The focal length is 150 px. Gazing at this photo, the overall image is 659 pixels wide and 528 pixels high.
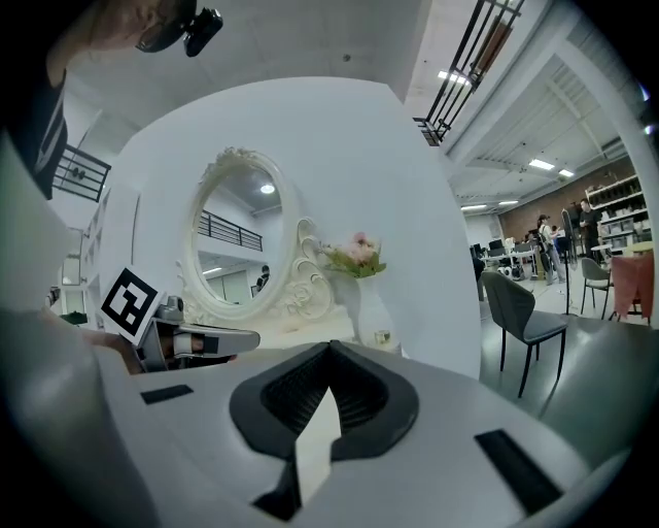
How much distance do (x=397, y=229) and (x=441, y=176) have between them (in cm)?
33.2

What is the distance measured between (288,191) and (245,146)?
13.83 inches

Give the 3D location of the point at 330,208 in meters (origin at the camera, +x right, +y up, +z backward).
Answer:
(-0.001, 0.187, -0.503)

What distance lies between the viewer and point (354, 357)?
8.4cm

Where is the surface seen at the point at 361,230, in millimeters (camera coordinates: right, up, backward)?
(103, 111, -496)

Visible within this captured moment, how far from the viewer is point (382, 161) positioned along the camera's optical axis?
517mm

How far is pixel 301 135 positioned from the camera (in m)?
0.531

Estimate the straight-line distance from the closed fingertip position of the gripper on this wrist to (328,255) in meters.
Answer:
0.348

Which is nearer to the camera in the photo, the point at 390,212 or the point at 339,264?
the point at 339,264

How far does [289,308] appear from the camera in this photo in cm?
45.6

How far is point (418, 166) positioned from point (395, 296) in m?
0.517

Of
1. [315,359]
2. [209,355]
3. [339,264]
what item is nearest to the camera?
[315,359]

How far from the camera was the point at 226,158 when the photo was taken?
50.1 cm

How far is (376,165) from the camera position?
51.5cm

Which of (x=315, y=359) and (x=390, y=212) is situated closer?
(x=315, y=359)

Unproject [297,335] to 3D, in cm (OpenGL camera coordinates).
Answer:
(-8.6, -18.2, -37.5)

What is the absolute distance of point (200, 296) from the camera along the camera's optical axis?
483mm

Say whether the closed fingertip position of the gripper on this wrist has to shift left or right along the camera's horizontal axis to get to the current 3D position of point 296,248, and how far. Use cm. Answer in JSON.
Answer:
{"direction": "left", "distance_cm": 9.8}

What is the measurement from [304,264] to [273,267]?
105 millimetres

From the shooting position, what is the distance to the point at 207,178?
0.517m

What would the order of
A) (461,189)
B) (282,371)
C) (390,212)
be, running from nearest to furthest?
(282,371)
(390,212)
(461,189)

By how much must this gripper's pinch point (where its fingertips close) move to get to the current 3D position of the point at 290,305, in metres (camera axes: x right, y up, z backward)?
(-0.113, -0.072, -0.349)

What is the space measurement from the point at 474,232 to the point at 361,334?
16.883 feet

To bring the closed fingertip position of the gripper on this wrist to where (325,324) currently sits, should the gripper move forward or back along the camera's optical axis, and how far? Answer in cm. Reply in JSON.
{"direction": "forward", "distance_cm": 31.6}

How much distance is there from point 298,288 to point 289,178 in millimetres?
384

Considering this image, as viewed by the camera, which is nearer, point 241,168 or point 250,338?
point 250,338

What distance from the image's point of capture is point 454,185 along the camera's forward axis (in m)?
2.574
